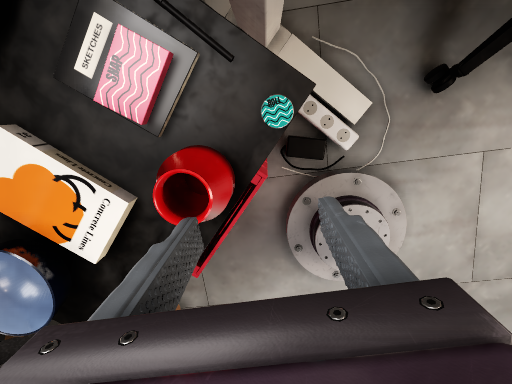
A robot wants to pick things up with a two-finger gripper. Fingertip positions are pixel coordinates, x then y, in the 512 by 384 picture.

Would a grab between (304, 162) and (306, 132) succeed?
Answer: Yes

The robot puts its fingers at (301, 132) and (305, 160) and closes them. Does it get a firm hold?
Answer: Yes

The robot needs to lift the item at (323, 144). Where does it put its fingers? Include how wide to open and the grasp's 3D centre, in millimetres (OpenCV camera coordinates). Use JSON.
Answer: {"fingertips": [[303, 160], [307, 133]], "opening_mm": 80, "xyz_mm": [144, -131, 814]}

